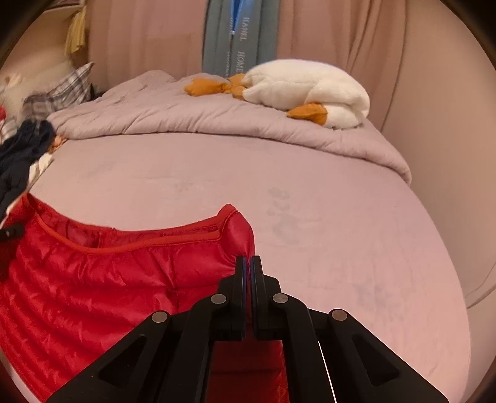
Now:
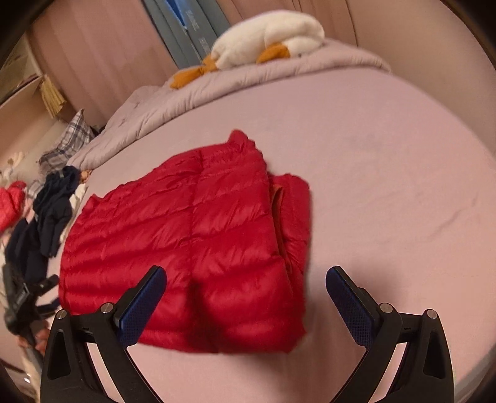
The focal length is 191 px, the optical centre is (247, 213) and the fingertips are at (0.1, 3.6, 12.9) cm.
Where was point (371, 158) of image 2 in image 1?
[370, 319]
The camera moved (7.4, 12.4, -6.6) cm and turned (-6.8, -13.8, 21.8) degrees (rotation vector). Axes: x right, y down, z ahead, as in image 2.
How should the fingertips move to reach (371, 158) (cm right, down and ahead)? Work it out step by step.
Same point in image 1: (370, 319)
Lens distortion: too large to triangulate
Estimated depth ≈ 21.9 cm
Right of the camera ≈ 17.4 cm
Down from the camera ≈ -7.7 cm
Offset = (right, down, depth) − fingertips = (17.4, -7.7, 21.9) − (0.1, 3.6, 12.9) = (17.3, -11.3, 9.0) cm
Between the fingers? no
